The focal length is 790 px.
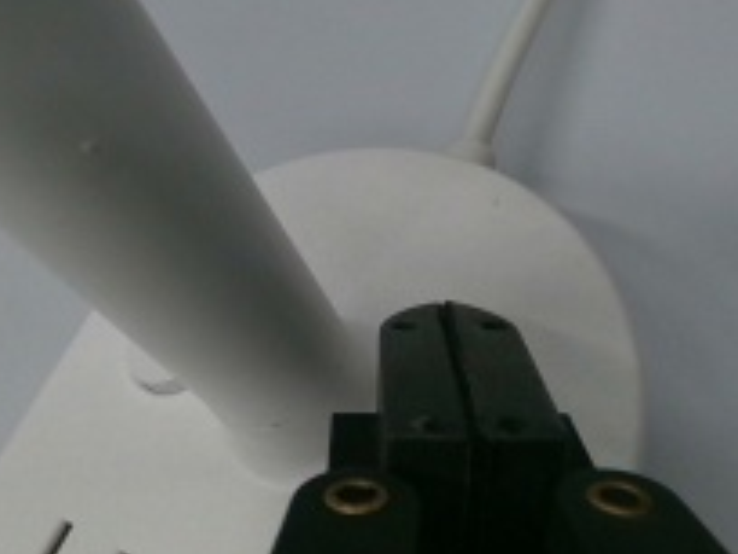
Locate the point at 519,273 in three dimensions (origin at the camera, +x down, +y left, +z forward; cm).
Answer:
(0.0, -2.3, 11.9)

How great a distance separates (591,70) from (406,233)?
0.234ft

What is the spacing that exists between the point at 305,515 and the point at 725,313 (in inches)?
3.97

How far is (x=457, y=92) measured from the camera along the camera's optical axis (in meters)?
0.180

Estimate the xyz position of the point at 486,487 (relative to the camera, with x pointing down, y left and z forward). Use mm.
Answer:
(19, -11, 70)

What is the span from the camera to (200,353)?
0.087 meters

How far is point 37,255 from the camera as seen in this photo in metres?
0.071

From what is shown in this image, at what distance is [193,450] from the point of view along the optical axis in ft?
0.394

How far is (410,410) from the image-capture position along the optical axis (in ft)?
0.245

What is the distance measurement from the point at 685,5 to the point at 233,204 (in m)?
0.137

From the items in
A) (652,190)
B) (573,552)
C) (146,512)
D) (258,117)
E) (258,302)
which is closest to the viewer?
(573,552)

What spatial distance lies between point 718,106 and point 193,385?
0.394 feet

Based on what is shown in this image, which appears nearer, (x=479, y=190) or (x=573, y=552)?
(x=573, y=552)

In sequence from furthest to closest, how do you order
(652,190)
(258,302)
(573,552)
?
1. (652,190)
2. (258,302)
3. (573,552)

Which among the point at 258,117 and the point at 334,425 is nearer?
the point at 334,425

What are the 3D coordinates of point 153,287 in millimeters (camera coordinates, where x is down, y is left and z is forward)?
(1, 21, 76)

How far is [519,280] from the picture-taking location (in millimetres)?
118

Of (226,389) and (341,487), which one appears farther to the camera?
(226,389)

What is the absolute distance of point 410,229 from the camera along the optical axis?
12.9 cm

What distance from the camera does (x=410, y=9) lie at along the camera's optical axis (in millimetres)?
199

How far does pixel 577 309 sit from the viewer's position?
0.372 feet

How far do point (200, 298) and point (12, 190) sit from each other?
0.075 feet

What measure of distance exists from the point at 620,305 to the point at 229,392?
0.184 feet
